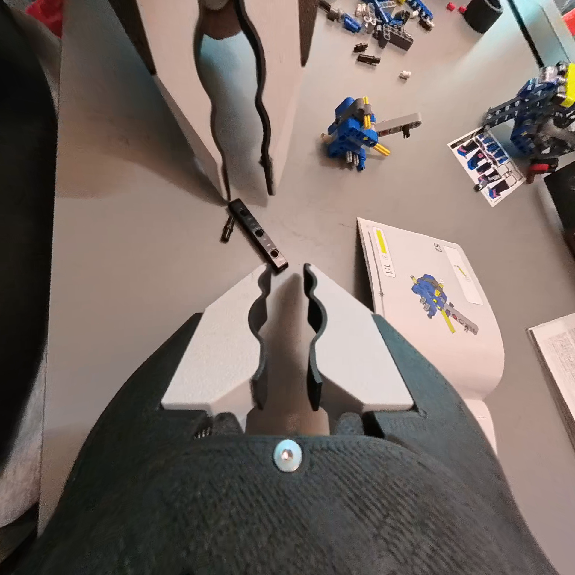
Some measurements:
[request] the depth at the point at x=84, y=189? Give it in inches.
[reply] 5.3 inches.
[request] So how far away from us is the pin at x=227, y=233 in this picture? Give it in inches.
[reply] 5.8 inches.
[request] Say which is nearer to the lens: the point at x=68, y=461 or the open instruction booklet at x=429, y=305.
[reply] The point at x=68, y=461.
[request] how far is the larger blue build at x=544, y=115 from the open instruction booklet at x=429, y=305 in real life
Give it in inches.
[reply] 10.5 inches.
[request] closest to cam between the beam at x=258, y=237 and the point at x=473, y=137?
[reply] The beam at x=258, y=237.
[request] Is it the case that the larger blue build at x=544, y=115 is closer to the camera than the black tyre at x=482, y=12? Reply YES or NO.
[reply] YES.
